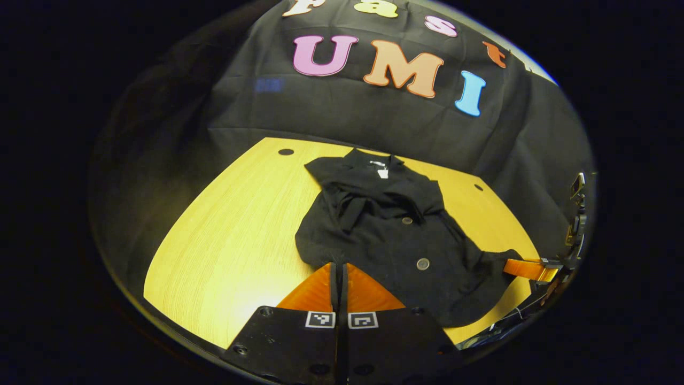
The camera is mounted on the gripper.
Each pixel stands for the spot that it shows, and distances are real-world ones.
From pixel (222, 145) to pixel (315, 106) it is 561 millimeters.
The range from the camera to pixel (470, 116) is 564 millimeters.
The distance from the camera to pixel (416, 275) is 212 millimeters.
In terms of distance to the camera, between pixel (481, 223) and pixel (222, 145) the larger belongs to pixel (222, 145).
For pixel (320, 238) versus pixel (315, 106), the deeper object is pixel (315, 106).
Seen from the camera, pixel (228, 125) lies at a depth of 656 millimeters.
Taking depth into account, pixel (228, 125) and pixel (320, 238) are 839 millimeters apart.
